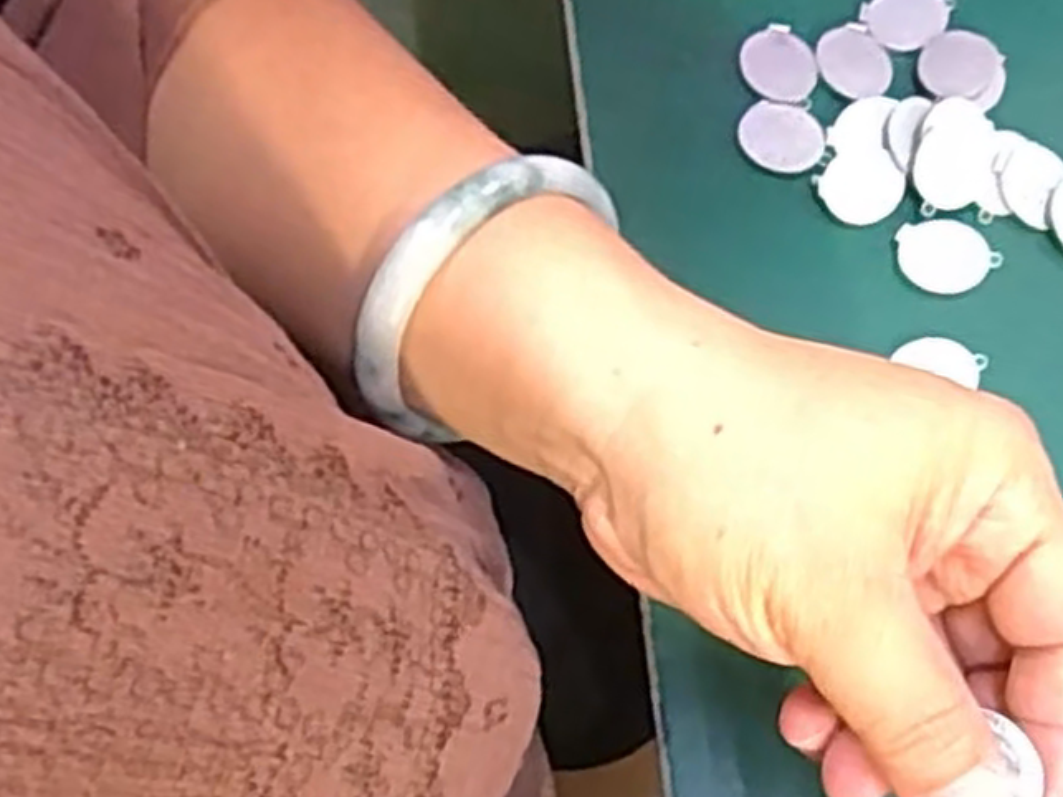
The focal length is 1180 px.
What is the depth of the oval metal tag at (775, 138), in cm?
34.0
